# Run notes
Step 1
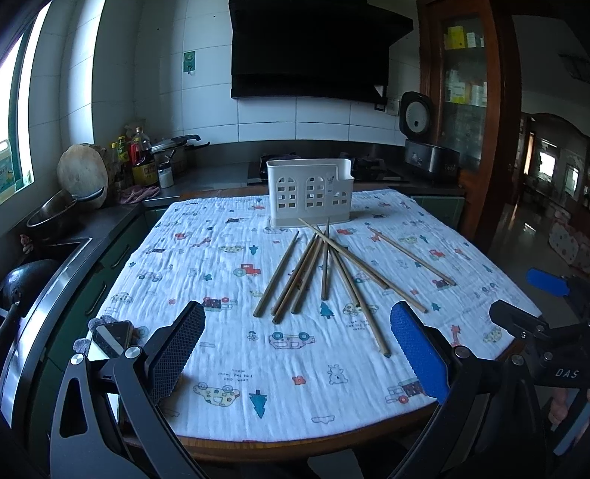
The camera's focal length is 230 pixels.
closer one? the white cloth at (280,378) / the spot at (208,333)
The white cloth at (280,378)
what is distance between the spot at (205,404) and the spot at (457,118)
163.5 centimetres
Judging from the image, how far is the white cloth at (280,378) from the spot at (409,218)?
54.1 centimetres
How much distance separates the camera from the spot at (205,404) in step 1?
18.3 centimetres
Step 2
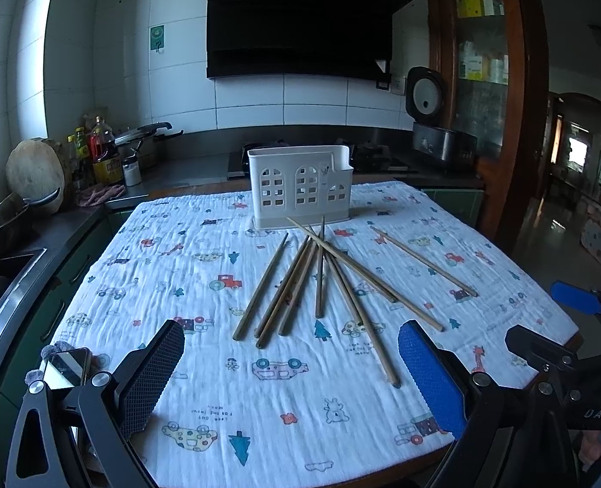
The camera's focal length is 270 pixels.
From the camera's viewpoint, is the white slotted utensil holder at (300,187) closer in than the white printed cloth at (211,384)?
No
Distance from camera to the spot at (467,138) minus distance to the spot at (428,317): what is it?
68.2 centimetres
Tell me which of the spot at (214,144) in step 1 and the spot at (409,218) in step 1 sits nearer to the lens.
The spot at (409,218) in step 1
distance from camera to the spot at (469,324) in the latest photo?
28.7 centimetres
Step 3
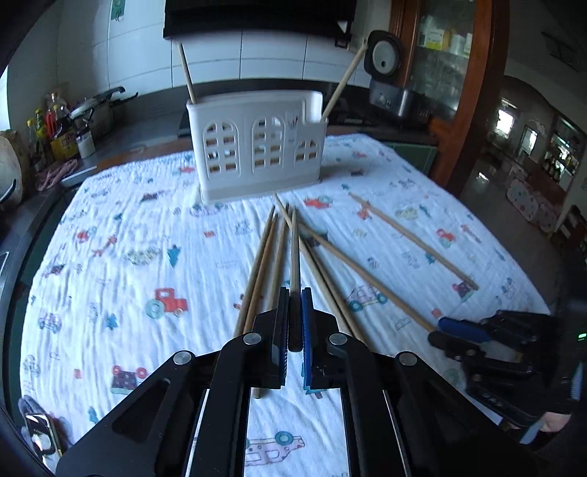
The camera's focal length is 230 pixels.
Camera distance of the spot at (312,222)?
29.2 centimetres
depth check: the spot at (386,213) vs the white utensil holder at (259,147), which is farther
The spot at (386,213)
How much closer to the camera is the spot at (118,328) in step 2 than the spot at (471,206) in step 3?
180.3 centimetres
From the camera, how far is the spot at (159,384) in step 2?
7.7 centimetres
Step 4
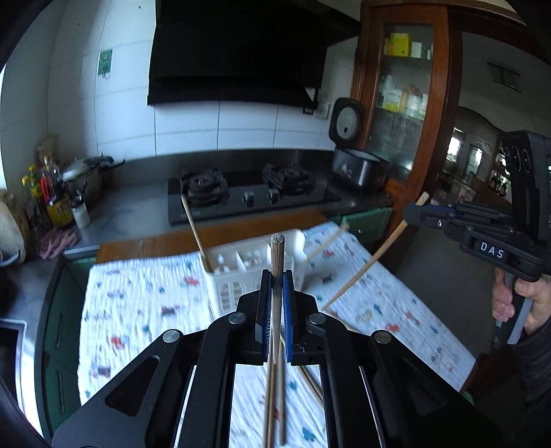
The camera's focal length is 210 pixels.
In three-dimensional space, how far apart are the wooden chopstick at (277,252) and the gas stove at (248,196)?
73.1 centimetres
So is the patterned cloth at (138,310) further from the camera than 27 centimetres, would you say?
Yes
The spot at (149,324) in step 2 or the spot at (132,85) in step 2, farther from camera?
The spot at (132,85) in step 2
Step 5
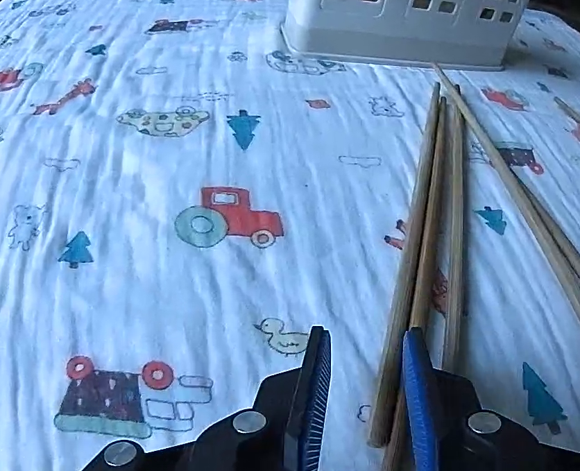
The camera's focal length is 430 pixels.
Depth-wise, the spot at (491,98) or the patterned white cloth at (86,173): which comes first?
The patterned white cloth at (86,173)
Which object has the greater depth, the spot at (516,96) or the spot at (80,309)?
The spot at (516,96)
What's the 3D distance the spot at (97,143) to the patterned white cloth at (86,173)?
2.3 centimetres
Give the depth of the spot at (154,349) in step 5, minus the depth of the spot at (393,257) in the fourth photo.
-108.6 centimetres
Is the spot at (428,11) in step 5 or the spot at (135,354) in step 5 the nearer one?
The spot at (135,354) in step 5
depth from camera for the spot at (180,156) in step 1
103.6 centimetres
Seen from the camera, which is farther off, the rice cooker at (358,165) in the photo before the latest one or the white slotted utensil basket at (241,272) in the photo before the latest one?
The rice cooker
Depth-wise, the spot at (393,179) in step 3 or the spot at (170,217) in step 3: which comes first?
The spot at (170,217) in step 3
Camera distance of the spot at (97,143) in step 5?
21.0 centimetres
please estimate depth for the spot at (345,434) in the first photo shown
16.1 centimetres
